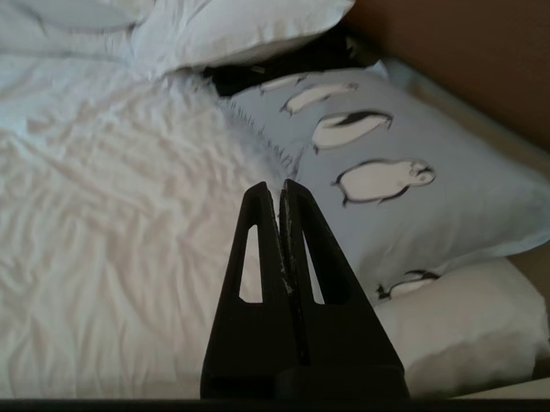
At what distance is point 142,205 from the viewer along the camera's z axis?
58.1cm

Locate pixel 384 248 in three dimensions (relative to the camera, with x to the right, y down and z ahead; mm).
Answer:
(126, 49, 438)

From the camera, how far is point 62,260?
0.474 metres

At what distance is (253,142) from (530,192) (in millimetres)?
496

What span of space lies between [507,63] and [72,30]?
1.118 m

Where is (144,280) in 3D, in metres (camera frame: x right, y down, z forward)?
(-0.169, 0.096, 0.466)

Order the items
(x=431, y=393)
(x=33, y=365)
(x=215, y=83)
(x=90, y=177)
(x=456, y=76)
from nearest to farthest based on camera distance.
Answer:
(x=33, y=365) → (x=431, y=393) → (x=90, y=177) → (x=456, y=76) → (x=215, y=83)

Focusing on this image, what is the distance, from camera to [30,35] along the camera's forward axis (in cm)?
105.6

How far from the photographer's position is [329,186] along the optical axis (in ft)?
1.645

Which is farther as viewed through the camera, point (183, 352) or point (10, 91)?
point (10, 91)

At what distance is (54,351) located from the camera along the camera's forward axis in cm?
39.6

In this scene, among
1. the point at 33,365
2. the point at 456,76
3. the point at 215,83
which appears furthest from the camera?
the point at 215,83

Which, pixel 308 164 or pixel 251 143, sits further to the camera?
pixel 251 143

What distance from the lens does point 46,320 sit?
412 millimetres

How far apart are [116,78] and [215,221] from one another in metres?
0.679

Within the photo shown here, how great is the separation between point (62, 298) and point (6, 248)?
0.419 feet

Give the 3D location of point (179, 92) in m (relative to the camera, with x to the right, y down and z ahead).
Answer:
(-0.256, -0.302, 0.972)

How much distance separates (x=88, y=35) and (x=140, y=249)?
0.893m

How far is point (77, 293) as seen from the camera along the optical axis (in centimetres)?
44.0

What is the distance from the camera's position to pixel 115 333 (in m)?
0.413

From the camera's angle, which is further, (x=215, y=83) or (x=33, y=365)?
(x=215, y=83)

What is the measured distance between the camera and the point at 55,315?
418 mm

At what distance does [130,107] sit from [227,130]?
0.248 meters
